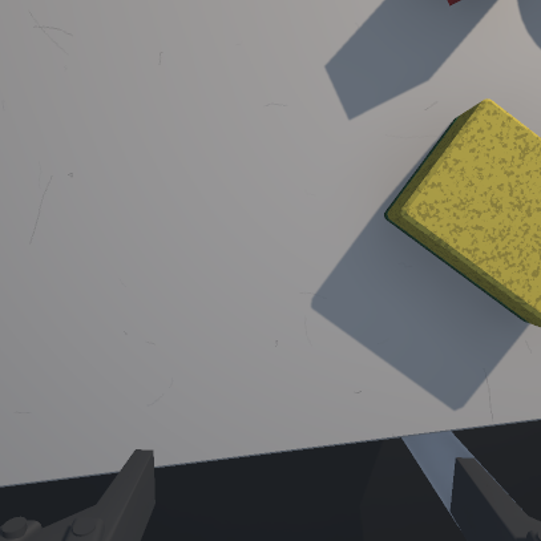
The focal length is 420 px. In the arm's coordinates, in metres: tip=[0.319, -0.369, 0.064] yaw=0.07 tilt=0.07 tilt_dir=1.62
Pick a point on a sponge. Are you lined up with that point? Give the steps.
Sponge: pixel (517, 218)
Spot straight below the gripper: (288, 365)
Gap right in the picture: about 0.102 m
Gap up in the picture: about 0.083 m
Picture right, in the arm's axes = (cos(yaw), sin(yaw)) = (cos(0.07), sin(0.07)) = (0.998, 0.070)
Picture up, in the arm's axes = (-sin(yaw), cos(yaw)) = (-0.070, 0.998)
Move = gap right * picture right + gap up * picture up = 0.102 * (0.998, 0.070) + 0.083 * (-0.070, 0.998) = (0.096, 0.090) m
New position = tip + move = (0.319, -0.369) + (0.096, 0.090) = (0.415, -0.279) m
Distance to move = sqrt(0.096^2 + 0.090^2) = 0.132 m
Lined up (within 0.02 m)? 0.132 >= 0.02, so no
